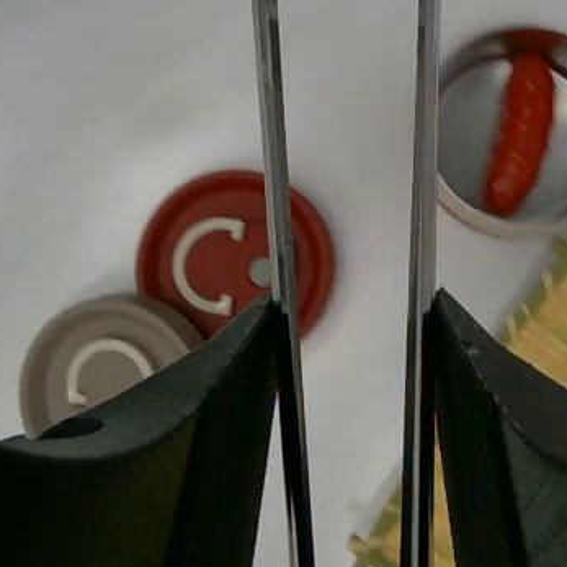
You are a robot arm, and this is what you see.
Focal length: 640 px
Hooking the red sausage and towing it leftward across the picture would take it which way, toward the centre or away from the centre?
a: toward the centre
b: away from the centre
a
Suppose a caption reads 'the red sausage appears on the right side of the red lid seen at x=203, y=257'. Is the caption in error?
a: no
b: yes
a
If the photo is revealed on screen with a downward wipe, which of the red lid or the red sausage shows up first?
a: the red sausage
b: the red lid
a
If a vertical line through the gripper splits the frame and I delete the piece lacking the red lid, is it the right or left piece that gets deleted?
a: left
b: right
b
